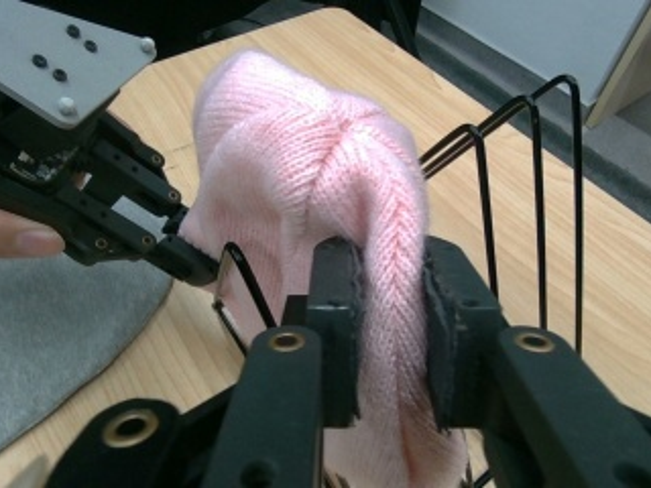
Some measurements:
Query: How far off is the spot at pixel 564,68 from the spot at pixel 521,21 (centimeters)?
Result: 20.0 centimeters
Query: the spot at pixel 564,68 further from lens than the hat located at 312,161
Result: yes
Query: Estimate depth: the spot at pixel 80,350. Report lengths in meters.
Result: 0.289 meters
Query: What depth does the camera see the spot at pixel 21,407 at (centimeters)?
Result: 27.0 centimeters
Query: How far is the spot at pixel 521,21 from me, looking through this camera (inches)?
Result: 52.5 inches
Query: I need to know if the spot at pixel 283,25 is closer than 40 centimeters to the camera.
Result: no
